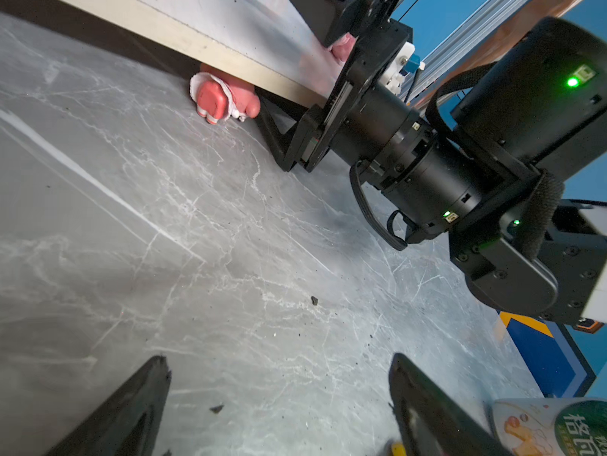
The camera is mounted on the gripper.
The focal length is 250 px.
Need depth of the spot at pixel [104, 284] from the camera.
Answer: 4.5 inches
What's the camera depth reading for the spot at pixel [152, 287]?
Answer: 5.1 inches
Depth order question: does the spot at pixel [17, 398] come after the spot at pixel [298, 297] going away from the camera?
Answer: nope
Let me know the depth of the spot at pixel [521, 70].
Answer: 5.7 inches
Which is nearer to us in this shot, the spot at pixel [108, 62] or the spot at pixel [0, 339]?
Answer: the spot at pixel [0, 339]
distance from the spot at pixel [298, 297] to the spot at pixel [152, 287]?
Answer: 4.2 inches
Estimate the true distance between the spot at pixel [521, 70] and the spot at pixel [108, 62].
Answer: 10.0 inches
